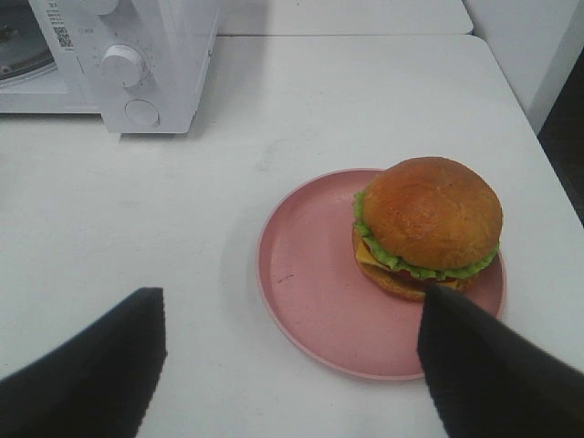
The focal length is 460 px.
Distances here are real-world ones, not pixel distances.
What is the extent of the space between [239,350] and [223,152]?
0.774ft

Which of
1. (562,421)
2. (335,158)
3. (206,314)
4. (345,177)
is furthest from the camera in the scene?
(335,158)

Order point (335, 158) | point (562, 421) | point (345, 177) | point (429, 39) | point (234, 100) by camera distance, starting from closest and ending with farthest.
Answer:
1. point (562, 421)
2. point (345, 177)
3. point (335, 158)
4. point (234, 100)
5. point (429, 39)

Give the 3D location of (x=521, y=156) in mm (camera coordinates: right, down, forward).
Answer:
(256, -50, 512)

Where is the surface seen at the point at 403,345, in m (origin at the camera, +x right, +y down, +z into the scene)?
(0.089, 0.115, 0.364)

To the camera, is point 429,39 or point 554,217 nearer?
point 554,217

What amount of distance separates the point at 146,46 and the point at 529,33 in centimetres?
44.6

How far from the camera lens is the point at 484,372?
88 mm

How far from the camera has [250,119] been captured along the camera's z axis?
0.56m

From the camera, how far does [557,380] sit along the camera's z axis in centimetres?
7.5

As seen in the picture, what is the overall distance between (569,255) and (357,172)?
209 mm

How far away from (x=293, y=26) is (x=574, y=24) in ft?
1.24

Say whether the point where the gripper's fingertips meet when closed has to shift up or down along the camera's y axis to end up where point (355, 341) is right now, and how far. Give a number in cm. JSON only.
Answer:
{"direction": "down", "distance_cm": 8.1}

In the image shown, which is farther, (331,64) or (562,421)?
(331,64)

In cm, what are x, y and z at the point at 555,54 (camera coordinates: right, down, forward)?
(29.0, -16.2, 50.7)

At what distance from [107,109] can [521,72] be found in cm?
49.8

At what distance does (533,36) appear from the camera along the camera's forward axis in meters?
0.55

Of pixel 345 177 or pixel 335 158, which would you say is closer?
pixel 345 177

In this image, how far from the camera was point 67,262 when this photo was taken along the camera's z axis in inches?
16.79

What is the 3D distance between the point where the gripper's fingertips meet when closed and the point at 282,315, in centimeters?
26.8

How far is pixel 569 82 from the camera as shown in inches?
20.98

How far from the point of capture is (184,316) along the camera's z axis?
388 mm

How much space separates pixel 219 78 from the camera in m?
0.61

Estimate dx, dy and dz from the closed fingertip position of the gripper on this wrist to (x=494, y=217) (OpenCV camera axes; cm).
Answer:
(14.5, -2.0, 21.0)

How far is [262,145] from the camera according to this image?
1.730 feet

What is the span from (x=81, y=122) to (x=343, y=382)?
1.411ft

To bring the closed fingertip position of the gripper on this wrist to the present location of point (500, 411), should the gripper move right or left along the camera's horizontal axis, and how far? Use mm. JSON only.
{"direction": "right", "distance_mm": 37}
